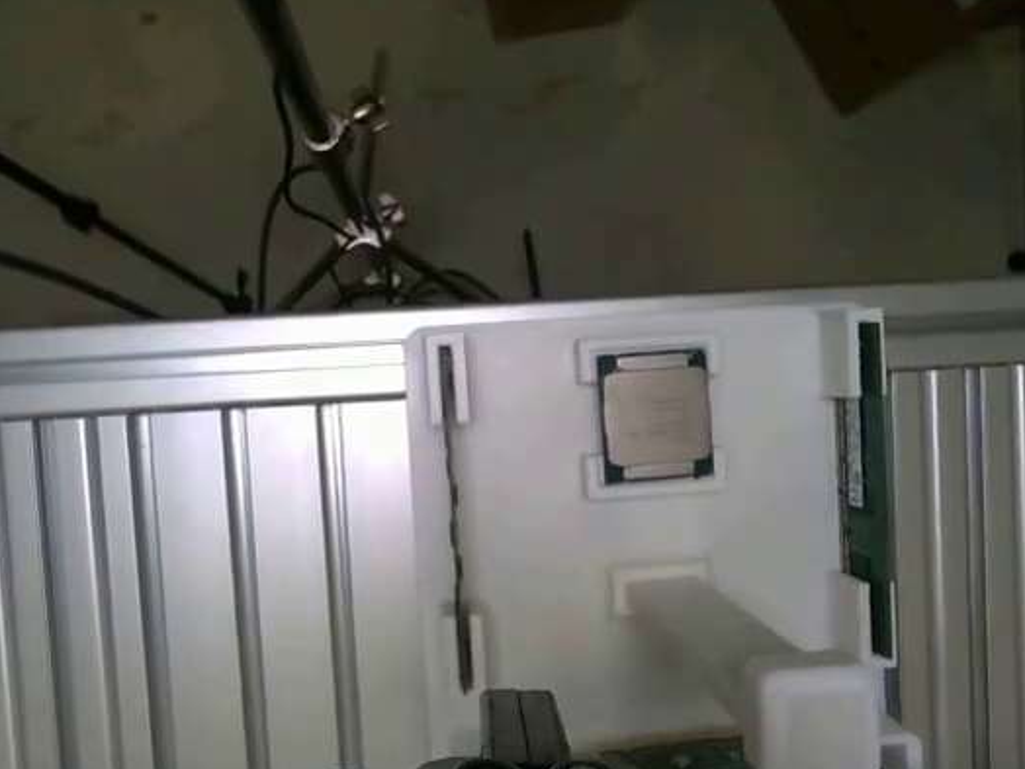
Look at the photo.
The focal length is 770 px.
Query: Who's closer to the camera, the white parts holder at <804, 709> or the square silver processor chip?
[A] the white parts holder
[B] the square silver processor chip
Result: A
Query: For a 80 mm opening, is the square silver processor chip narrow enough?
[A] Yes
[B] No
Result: A
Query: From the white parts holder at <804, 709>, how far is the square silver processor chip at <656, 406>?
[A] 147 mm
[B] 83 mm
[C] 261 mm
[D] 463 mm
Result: A
